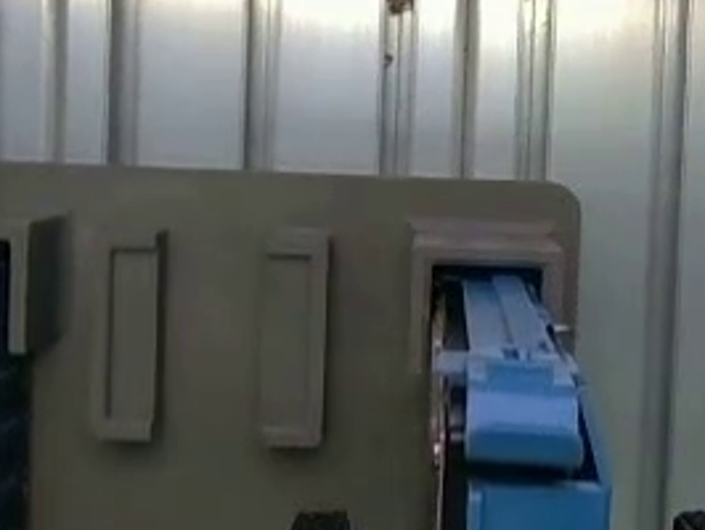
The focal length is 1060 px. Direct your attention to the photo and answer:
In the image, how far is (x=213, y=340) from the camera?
1.015 feet

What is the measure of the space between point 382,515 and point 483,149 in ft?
0.358

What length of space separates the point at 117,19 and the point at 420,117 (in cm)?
9.3

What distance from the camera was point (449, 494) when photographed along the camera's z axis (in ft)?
0.516

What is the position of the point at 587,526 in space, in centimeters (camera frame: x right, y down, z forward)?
(3.4, 3.7, 15.3)

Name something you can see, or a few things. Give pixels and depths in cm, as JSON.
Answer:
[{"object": "grey plastic tray", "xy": [189, 271], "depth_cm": 30.7}]

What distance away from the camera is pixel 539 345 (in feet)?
0.597

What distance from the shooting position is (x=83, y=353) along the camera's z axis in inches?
12.34

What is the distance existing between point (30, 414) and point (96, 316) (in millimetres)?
38

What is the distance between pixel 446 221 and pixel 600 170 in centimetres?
4.9

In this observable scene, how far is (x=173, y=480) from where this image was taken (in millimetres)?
316

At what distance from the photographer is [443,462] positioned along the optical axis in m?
0.158

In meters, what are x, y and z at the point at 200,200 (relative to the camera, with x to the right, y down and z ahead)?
(-0.043, -0.019, 0.305)

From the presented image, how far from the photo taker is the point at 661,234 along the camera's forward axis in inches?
12.00

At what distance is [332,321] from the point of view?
30.5 centimetres
